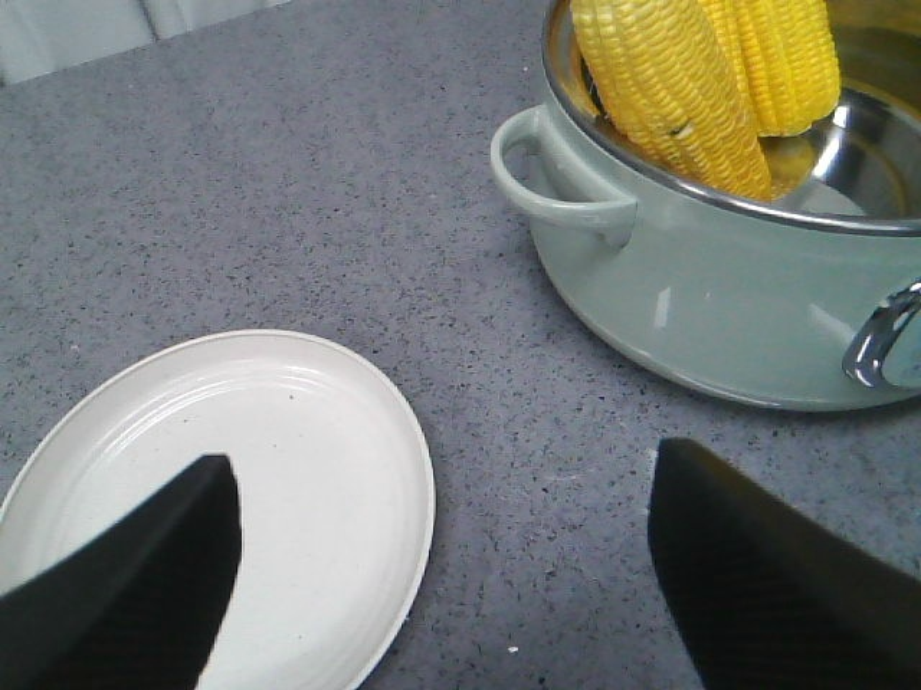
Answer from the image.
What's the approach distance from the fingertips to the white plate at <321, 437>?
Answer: 20.9cm
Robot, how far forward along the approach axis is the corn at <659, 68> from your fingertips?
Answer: 17.1cm
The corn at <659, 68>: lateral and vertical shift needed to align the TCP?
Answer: Right: 8.0cm; up: 6.0cm
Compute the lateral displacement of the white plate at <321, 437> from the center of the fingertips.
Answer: Left: 5.8cm
